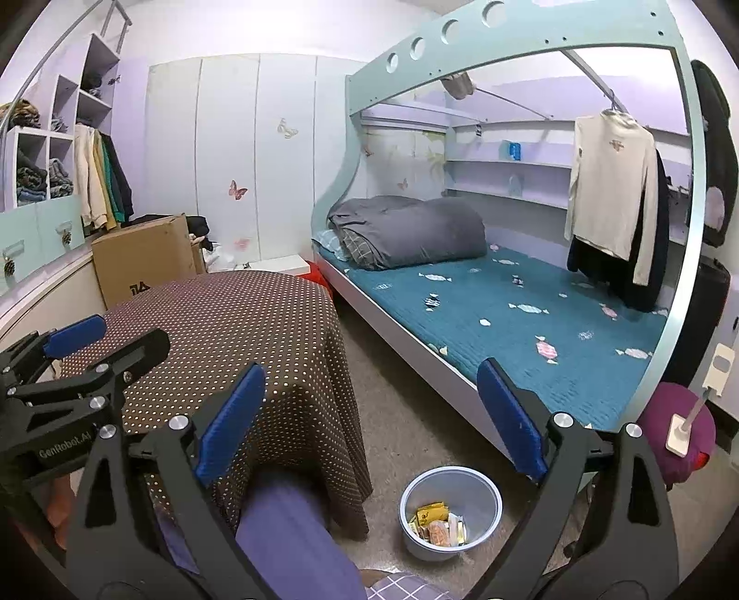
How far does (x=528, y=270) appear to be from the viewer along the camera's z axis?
4.866 ft

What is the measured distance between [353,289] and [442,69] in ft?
3.60

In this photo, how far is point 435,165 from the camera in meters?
2.19

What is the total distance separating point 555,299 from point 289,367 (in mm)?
1218

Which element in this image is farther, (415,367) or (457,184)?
(457,184)

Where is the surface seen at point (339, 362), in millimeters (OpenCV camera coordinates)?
(-58, 139, 497)

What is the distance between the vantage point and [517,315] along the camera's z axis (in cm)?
99.9

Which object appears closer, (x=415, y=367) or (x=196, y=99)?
(x=415, y=367)

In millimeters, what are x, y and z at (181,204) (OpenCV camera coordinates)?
(-1209, -509, 1466)

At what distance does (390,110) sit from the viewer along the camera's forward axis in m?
1.81

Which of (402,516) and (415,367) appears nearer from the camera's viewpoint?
(402,516)

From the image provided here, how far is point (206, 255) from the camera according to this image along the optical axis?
146.5 centimetres

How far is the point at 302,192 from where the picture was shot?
181.8 centimetres

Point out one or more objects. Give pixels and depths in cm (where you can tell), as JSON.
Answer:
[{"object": "small grey trash bin", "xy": [455, 485], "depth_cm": 60.9}, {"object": "round table", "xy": [231, 314], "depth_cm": 47.4}, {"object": "purple stool", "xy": [662, 408]}, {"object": "cardboard box", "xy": [143, 259], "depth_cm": 89.7}, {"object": "teal mattress", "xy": [531, 314], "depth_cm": 99.5}]

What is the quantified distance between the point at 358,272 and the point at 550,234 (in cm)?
123.4

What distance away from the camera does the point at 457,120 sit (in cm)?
198.0

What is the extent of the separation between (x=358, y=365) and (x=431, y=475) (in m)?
0.87

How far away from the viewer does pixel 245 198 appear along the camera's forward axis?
1.66 meters
